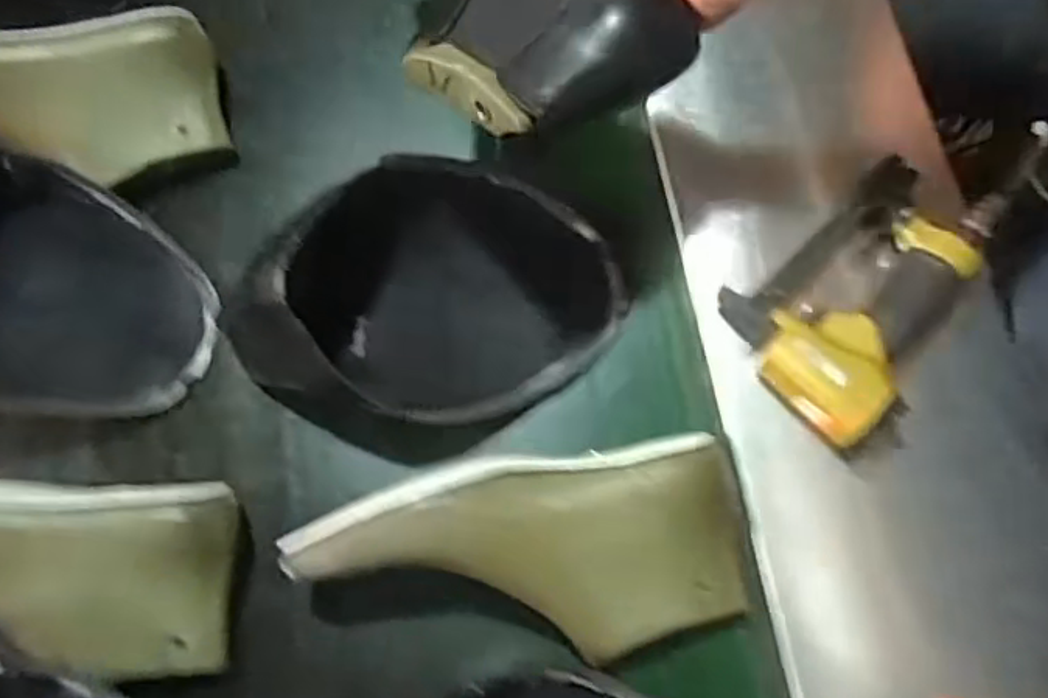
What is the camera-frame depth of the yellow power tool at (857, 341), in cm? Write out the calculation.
Edges: (789, 412), (1010, 191)
Physical size parallel to the image plane ≈ 22.3 cm
Size in pixels = √((1010 − 789)² + (412 − 191)²) = 313 px
Focal length ≈ 870 px
Depth = focal length × physical size / size in pixels = 870 × 22.3 / 313 = 62.0 cm
